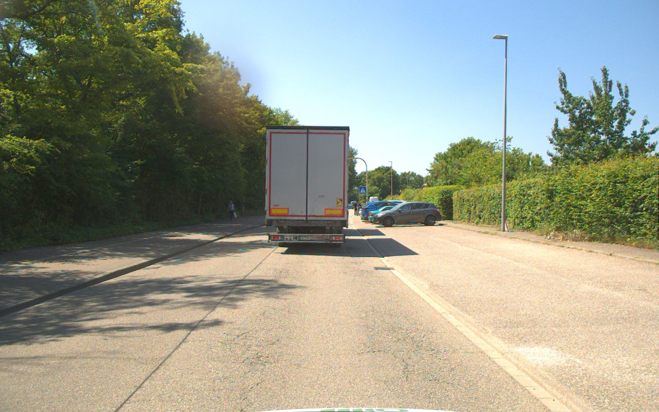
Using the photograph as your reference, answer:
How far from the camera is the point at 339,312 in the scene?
780cm

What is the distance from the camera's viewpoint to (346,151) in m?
16.7

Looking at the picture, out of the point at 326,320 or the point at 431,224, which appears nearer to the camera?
the point at 326,320

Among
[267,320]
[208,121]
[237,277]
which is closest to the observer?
[267,320]

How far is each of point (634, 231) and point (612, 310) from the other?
32.0ft

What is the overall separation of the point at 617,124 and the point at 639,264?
489 inches

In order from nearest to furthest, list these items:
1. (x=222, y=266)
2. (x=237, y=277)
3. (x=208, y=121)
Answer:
1. (x=237, y=277)
2. (x=222, y=266)
3. (x=208, y=121)

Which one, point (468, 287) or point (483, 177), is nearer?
point (468, 287)

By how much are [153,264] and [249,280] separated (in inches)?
219

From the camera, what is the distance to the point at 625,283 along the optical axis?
9899mm

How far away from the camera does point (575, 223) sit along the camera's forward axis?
19.3m

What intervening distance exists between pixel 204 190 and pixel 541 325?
39.0 meters

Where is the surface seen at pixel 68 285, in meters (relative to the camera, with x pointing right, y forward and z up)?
(-5.05, 10.51, -1.50)

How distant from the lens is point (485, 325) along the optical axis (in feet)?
23.4

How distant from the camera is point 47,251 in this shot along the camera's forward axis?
16.4m

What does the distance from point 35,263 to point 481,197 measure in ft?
79.6

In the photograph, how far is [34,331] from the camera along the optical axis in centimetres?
683

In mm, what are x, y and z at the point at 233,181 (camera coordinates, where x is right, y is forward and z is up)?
(-8412, 45931, 1709)

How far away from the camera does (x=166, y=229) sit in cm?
3107

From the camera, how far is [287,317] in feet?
24.1

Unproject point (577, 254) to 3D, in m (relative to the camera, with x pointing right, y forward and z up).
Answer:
(6.44, 14.70, -1.31)

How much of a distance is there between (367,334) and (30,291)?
6.54 metres

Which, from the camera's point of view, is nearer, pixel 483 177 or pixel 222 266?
pixel 222 266
